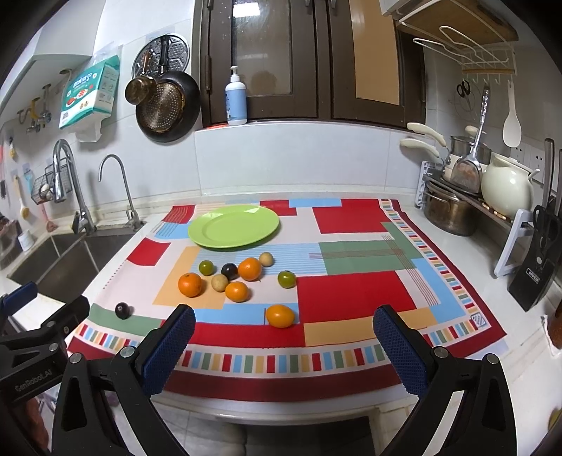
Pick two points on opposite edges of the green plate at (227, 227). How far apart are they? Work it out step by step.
Physical size ≈ 21.8 cm
Edge pixels: (188, 230), (278, 222)
Size in the image = √((278 - 188)² + (230 - 222)²) = 90 px
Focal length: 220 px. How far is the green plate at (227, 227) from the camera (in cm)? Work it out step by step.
Depth = focal length · physical size / size in the image = 220 · 21.8 / 90 = 53.3 cm
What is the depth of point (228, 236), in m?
0.481
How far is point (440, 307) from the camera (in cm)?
27.4
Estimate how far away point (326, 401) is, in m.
0.179
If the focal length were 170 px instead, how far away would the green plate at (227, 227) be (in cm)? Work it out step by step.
Depth = focal length · physical size / size in the image = 170 · 21.8 / 90 = 41.2 cm
